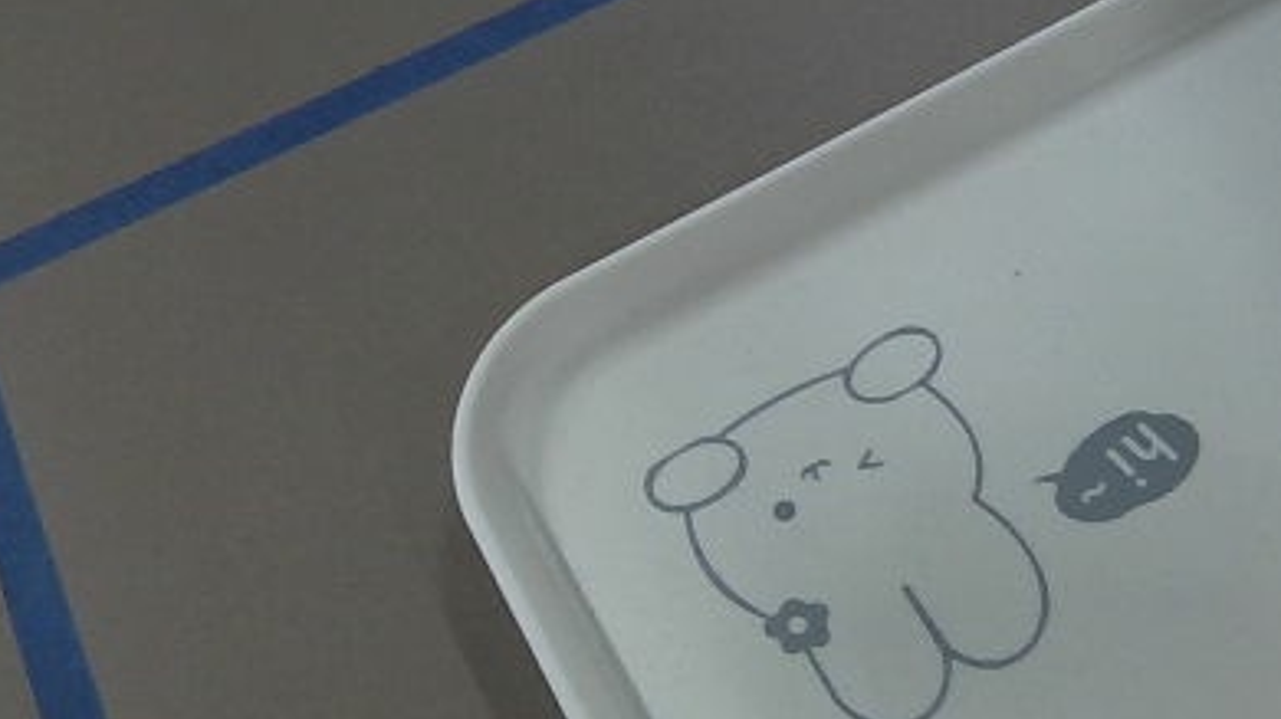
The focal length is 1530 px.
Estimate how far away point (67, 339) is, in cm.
29.4
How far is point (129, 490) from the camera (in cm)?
27.8
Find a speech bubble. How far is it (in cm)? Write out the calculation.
Location: (1134, 457)
Edge pixels: (1055, 499), (1194, 430)
Apparent size = sqrt((1194 - 1055)^2 + (499 - 430)^2) = 155 px
True size: about 2.8 cm
Distance from the camera = focal length * true size / apparent size = 1530 * 2.8 / 155 = 27.6 cm
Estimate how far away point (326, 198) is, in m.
0.307
